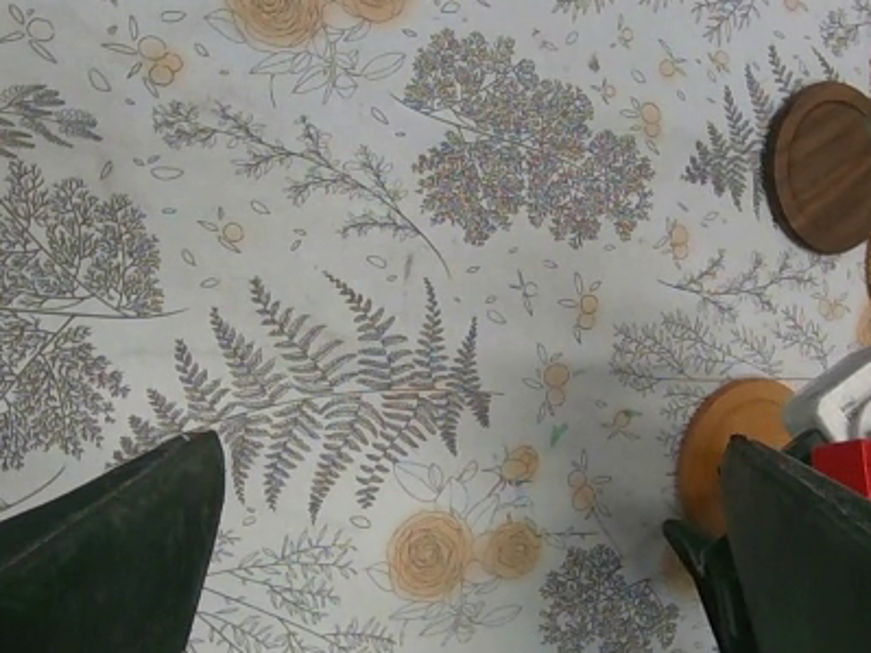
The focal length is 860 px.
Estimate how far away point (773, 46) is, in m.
0.435
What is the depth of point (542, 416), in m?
0.393
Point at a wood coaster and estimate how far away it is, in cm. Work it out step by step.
Location: (830, 182)
Edges: (831, 81), (831, 252)
Apparent size = 252 − 81 = 171 px
Actual size ≈ 8.8 cm
Distance = focal length × actual size / apparent size = 860 × 8.8 / 171 = 44.3 cm
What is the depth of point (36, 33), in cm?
29.6
